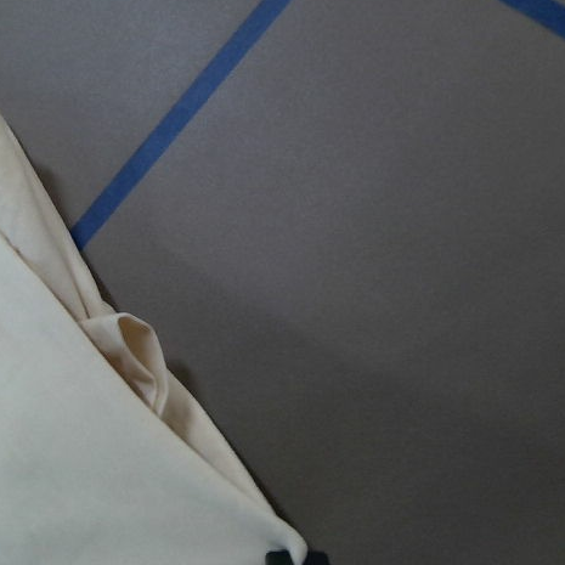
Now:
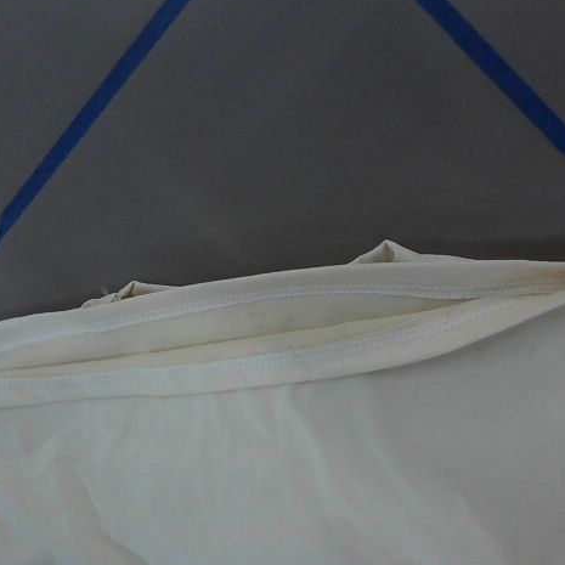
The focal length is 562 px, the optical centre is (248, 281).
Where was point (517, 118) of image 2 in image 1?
out of view
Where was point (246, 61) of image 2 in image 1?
[311, 133]
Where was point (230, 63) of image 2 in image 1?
[289, 139]
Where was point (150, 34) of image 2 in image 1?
[180, 116]
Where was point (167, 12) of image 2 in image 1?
[202, 88]
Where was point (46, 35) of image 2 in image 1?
[45, 131]
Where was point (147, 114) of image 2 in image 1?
[174, 215]
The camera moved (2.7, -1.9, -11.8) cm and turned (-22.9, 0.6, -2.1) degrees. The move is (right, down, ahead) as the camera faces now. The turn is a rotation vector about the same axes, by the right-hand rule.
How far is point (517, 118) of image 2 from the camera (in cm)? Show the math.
In image 1: out of view, so can't triangulate
Depth by eye ≈ 27.0 cm
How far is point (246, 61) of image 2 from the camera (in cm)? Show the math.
In image 1: (311, 133)
Lens distortion: small
Corrected for the turn = (311, 133) rotated by (22.9, -0.6, 2.1) degrees = (329, -149)
Shift in y = -149 − 61 = -210 px
Pixels from centre = -149 − 281 = -430 px
Depth = (focal length × move down − pixels from centre × move ahead) / shift = (562 × (-1.9) − (-430) × (-11.8)) / (-210) = (-1067.8 − 5074) / (-210) = -6141.8 / (-210) = 29.2 cm
